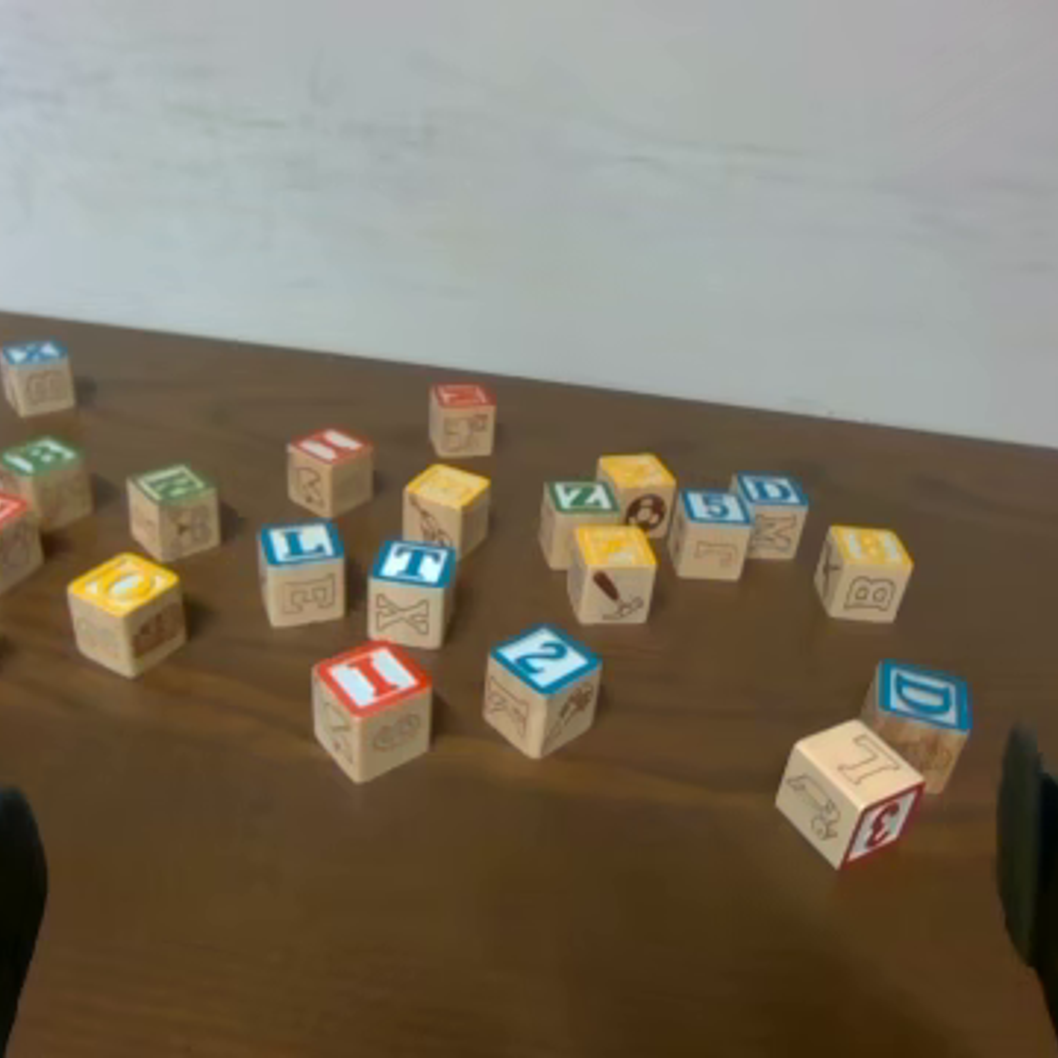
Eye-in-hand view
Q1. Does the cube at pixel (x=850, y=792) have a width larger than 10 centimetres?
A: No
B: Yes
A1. A

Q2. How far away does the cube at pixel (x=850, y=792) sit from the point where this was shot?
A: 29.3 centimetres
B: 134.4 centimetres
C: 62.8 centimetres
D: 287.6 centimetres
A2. A

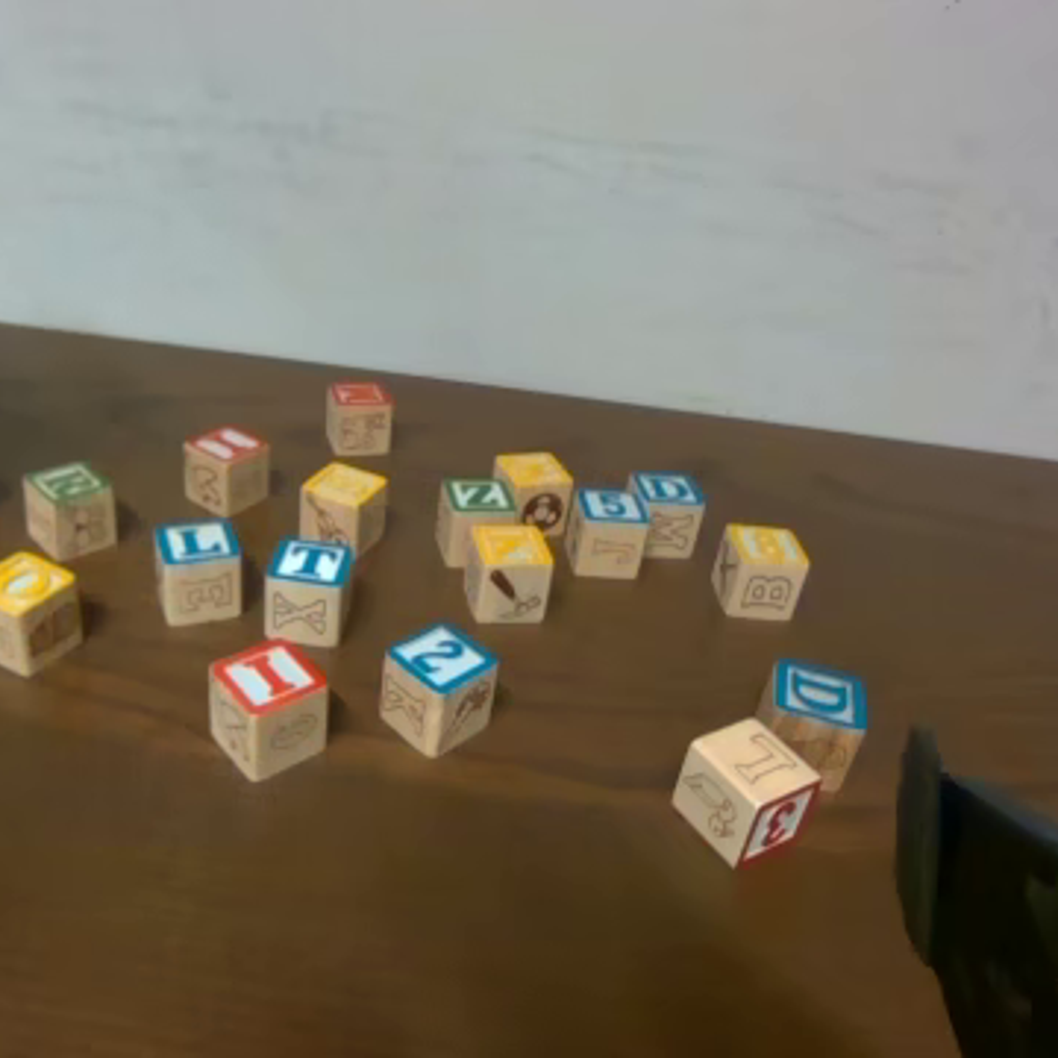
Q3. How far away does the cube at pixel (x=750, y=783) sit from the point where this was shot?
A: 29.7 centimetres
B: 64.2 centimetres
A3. A

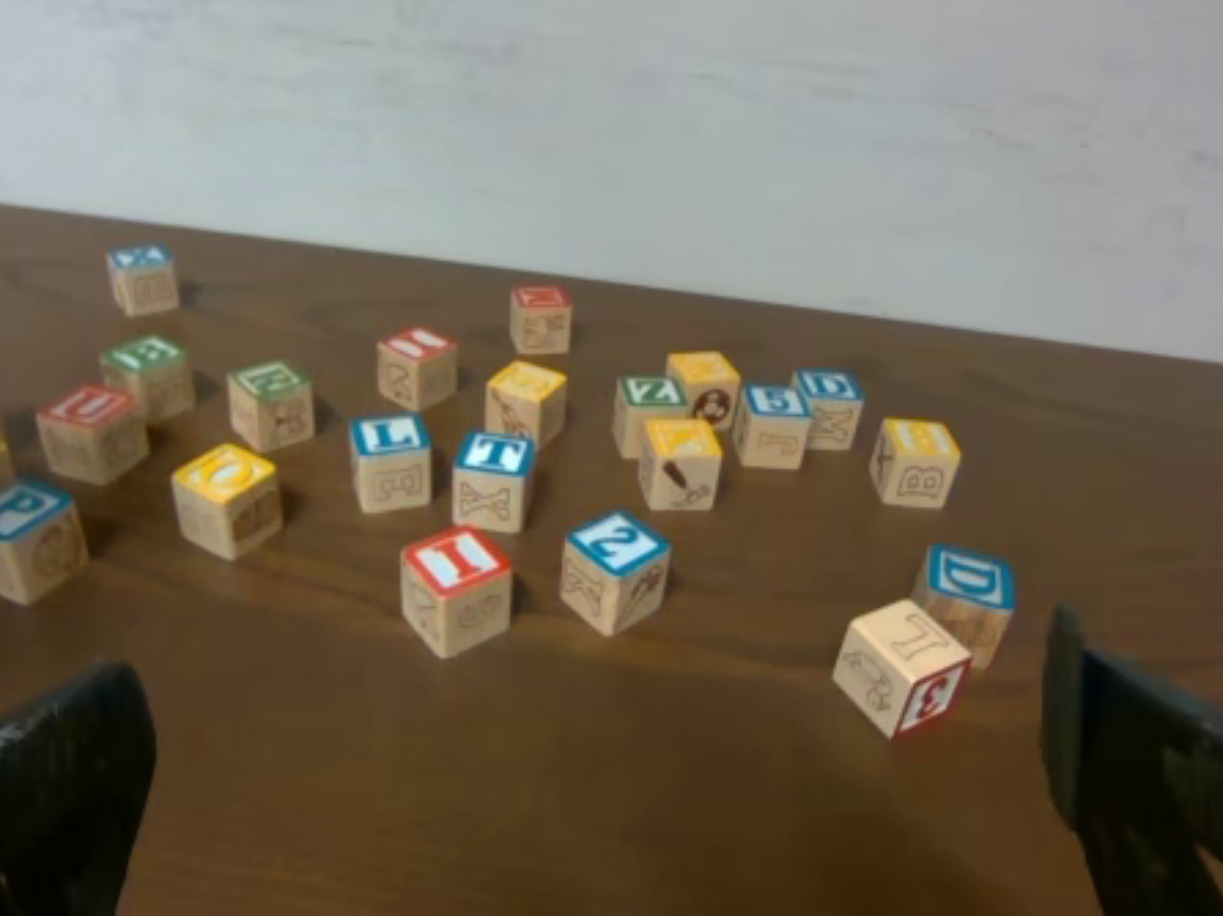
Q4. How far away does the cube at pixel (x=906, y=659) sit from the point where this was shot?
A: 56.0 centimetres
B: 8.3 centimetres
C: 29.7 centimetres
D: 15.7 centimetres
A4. C

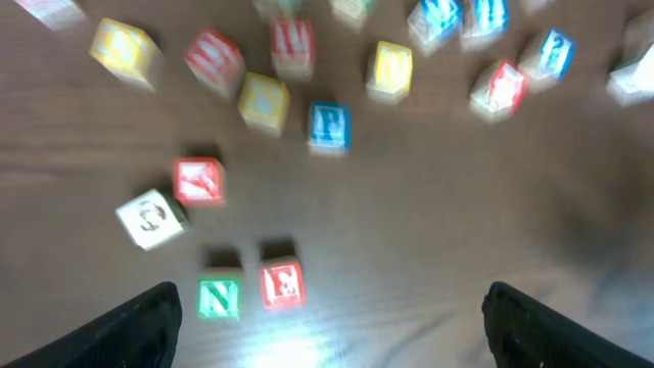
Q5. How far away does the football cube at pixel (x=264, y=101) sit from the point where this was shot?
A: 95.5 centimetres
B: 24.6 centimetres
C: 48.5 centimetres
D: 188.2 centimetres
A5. B

